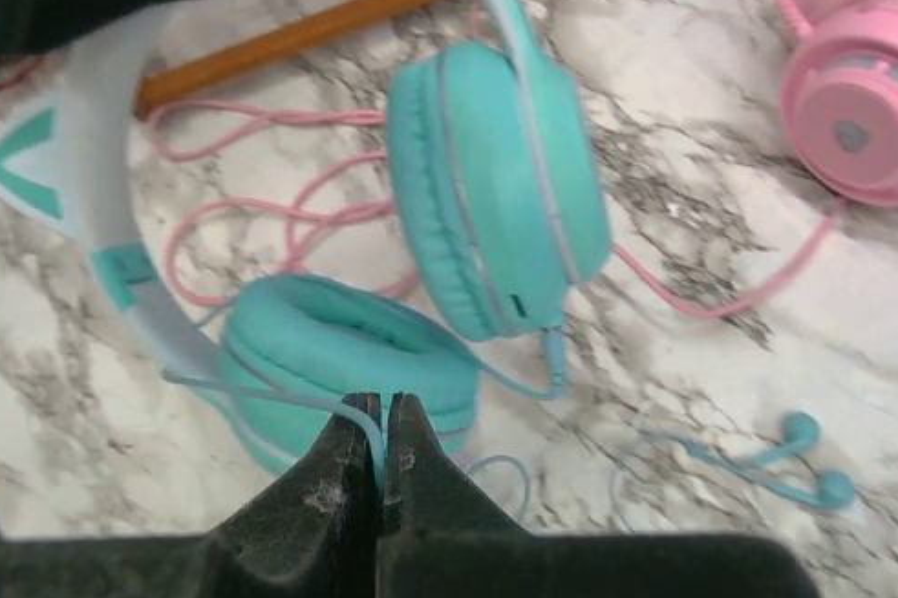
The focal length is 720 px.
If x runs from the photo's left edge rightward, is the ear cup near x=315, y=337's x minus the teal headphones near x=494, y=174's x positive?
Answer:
no
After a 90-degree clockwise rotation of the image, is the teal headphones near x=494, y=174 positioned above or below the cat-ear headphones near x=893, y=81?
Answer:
above
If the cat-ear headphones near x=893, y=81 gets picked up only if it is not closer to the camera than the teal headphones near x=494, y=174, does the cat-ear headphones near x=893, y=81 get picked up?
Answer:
yes
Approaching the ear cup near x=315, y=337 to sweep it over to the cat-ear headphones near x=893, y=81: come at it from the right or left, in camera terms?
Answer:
left
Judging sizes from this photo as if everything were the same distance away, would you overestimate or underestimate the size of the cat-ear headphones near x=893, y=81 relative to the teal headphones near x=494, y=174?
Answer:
underestimate
